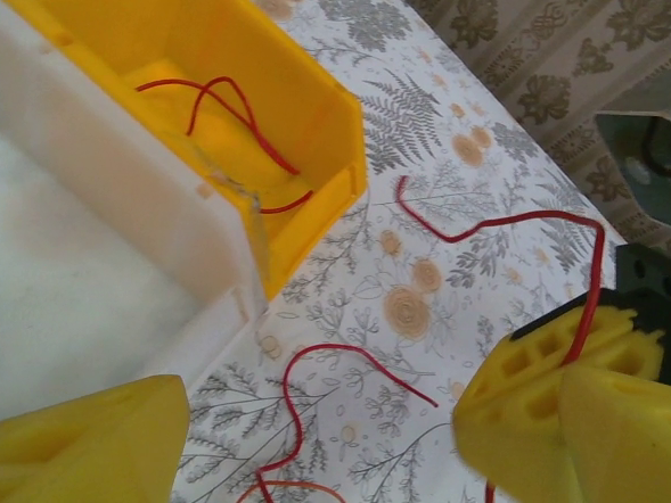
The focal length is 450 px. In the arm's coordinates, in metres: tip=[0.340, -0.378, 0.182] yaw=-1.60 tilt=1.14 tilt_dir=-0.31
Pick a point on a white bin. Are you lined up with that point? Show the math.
White bin: at (98, 219)
Spot straight below the gripper: (197, 473)
Error right in the image ≈ -0.077 m
Error up in the image ≈ 0.116 m
Image right, in the arm's axes = (cos(yaw), sin(yaw)) = (cos(-1.60), sin(-1.60)) = (-0.029, -1.000)
Image up, in the arm's axes = (-sin(yaw), cos(yaw)) = (1.000, -0.029)
Move = error right × image right + error up × image up = -0.077 × (-0.029, -1.000) + 0.116 × (1.000, -0.029) = (0.118, 0.074) m
Goal = tip + move = (0.340, -0.378) + (0.118, 0.074) = (0.458, -0.304) m
Length of the move = √(0.118² + 0.074²) = 0.139 m
Lined up (within 0.02 m)? 0.139 ≥ 0.02, so no
